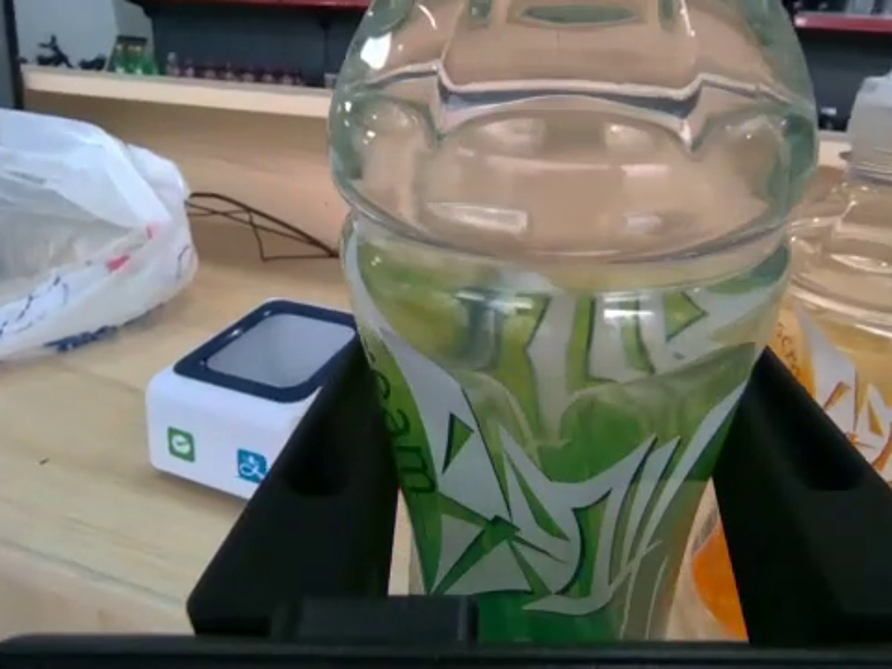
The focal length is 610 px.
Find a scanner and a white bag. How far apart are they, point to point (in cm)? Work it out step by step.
Scanner: at (259, 398), depth ≈ 30.9 cm
White bag: at (26, 223), depth ≈ 59.3 cm
Offset across the image ≈ 37.4 cm
Depth offset = 59.3 - 30.9 = 28.4 cm
Distance = √(offset across the image² + depth offset²) = √(37.4² + 28.4²) = 47.0 cm
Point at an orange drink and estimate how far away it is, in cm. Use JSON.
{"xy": [891, 316], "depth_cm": 17.2}
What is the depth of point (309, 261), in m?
0.690
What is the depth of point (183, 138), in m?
0.749
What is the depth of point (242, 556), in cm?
6.9
